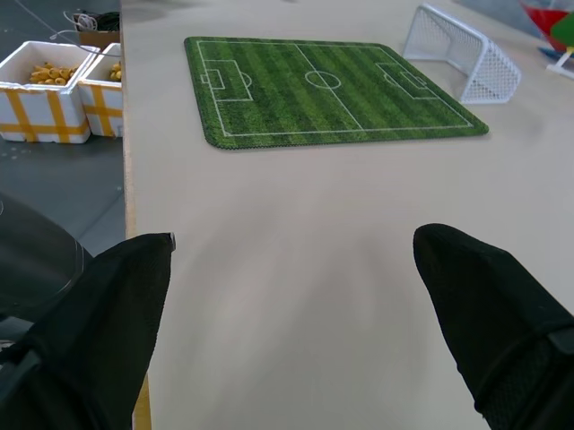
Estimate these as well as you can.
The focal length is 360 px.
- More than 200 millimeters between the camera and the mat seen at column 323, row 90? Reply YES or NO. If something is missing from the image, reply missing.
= YES
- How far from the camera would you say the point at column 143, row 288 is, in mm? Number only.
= 80
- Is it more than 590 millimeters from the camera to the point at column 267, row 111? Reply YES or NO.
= NO
